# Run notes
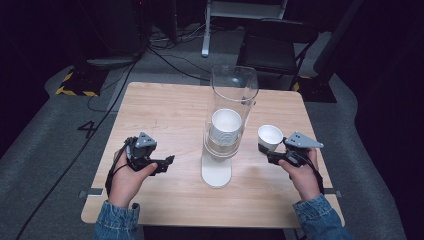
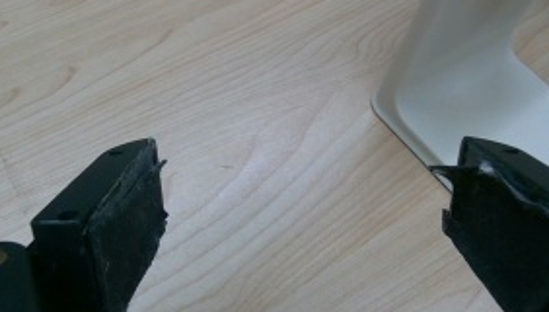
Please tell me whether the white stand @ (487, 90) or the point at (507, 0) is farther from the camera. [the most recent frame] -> white stand @ (487, 90)
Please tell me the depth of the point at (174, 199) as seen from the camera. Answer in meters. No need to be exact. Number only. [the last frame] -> 0.22
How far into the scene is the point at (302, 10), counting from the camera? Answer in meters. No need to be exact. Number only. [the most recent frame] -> 0.30
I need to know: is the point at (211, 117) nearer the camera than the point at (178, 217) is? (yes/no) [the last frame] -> no
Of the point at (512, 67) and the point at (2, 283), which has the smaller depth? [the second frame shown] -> point at (2, 283)
